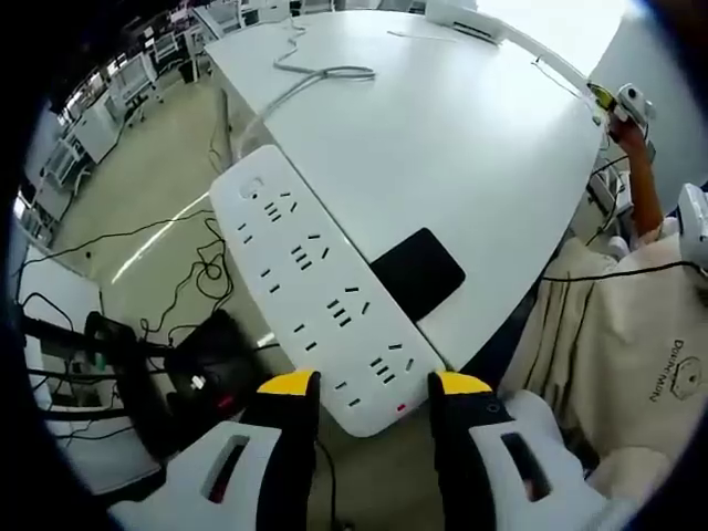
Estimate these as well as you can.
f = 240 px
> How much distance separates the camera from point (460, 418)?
65 millimetres
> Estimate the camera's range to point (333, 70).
253 millimetres
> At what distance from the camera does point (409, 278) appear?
156 millimetres
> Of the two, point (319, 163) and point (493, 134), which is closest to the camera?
point (319, 163)
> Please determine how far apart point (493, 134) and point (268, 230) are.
288 millimetres
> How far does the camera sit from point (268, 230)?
147 millimetres
